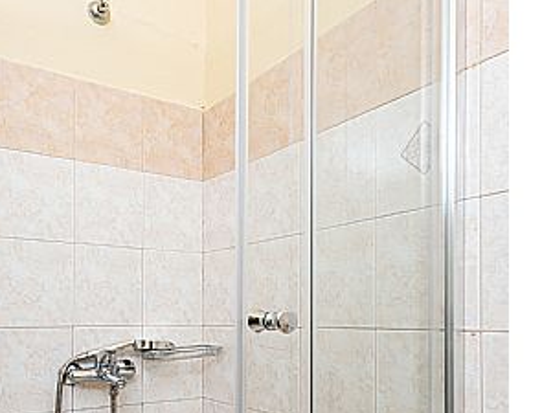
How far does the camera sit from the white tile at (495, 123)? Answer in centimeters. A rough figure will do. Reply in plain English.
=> Looks like 113 cm.
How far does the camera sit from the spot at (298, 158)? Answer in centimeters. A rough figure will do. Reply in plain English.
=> Looks like 107 cm.
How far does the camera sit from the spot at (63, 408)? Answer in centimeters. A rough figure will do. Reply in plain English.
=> Looks like 188 cm.
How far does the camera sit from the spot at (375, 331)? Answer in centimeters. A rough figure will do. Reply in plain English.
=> Looks like 116 cm.
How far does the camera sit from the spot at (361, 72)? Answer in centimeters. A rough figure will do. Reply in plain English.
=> Looks like 113 cm.
